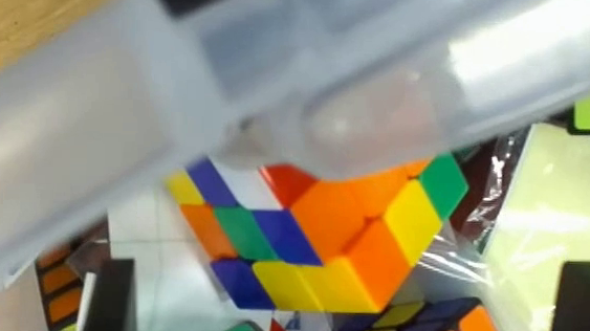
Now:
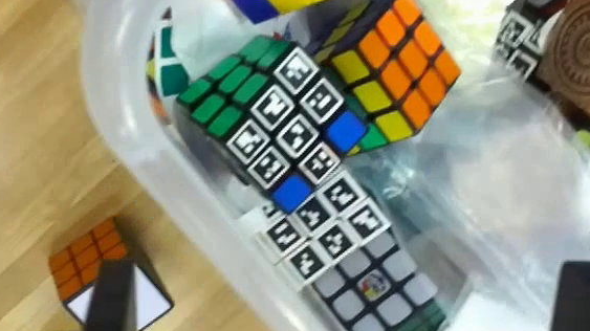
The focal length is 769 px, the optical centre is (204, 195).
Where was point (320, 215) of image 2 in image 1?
out of view
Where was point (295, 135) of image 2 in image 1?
out of view
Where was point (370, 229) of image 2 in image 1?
out of view
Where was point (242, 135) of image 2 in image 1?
out of view
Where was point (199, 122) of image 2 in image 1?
out of view
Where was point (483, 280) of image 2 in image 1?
out of view
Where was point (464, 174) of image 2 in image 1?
out of view
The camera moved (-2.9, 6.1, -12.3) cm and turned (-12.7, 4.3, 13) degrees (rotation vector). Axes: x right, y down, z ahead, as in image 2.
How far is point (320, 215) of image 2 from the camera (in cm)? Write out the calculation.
Same point in image 1: out of view, so can't triangulate
Depth by eye ~ 39.0 cm
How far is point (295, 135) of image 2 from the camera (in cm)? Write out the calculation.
Same point in image 1: out of view, so can't triangulate
Depth by eye ~ 36.5 cm
